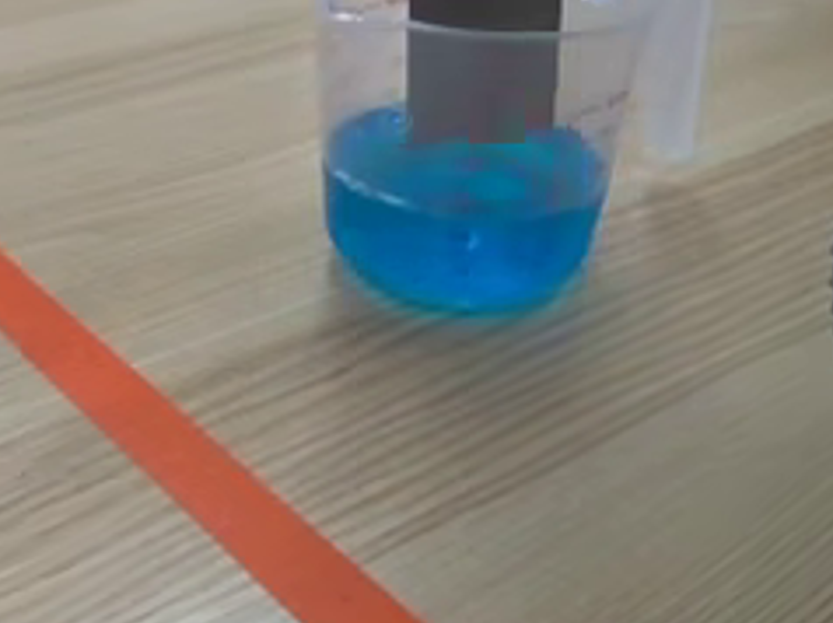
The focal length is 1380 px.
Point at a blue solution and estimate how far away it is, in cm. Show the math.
Position in the image: (449, 225)
Opposite edges: (327, 199), (591, 232)
Apparent size = √((591 - 327)² + (232 - 199)²) = 266 px
Real size ≈ 7.1 cm
Distance = focal length × real size / apparent size = 1380 × 7.1 / 266 = 36.8 cm
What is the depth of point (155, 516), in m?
0.30
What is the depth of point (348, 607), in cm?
27.8
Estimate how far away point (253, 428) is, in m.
0.33
